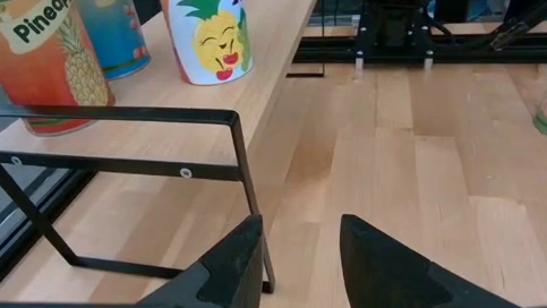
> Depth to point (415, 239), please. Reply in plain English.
It's 33.9 cm away.
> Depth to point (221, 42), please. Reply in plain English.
It's 28.1 cm away.
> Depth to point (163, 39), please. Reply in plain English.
It's 39.3 cm away.
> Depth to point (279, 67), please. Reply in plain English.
It's 31.2 cm away.
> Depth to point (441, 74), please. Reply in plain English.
It's 58.2 cm away.
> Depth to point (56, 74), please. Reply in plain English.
It's 24.1 cm away.
